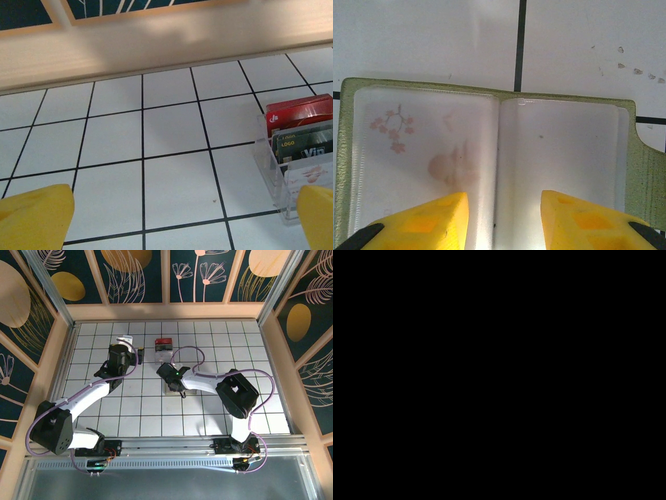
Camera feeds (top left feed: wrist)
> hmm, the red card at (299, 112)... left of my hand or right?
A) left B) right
B
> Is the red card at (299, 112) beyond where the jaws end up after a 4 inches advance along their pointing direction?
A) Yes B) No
A
